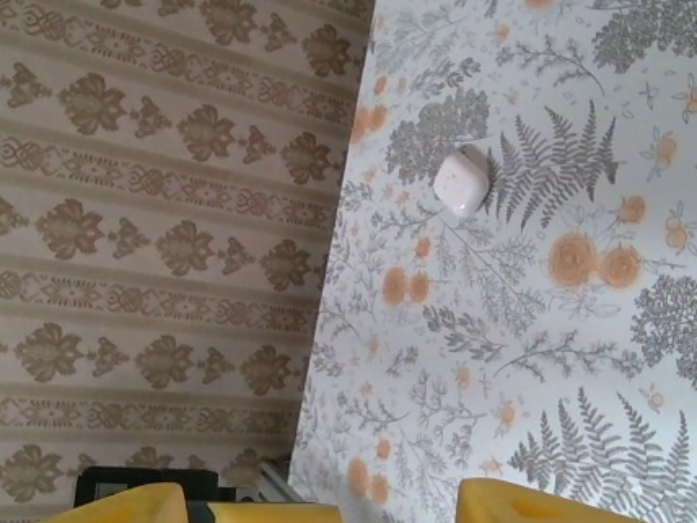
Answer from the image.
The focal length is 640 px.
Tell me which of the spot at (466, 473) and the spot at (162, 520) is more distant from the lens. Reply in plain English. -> My answer is the spot at (466, 473).
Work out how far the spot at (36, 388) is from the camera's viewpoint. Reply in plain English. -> 69.5 centimeters, roughly.
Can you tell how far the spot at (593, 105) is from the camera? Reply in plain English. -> Its depth is about 48.1 centimeters.
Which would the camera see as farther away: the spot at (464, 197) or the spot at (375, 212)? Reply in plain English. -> The spot at (375, 212), by depth.
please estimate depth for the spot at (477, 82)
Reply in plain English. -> The spot at (477, 82) sits about 59.4 centimeters away.
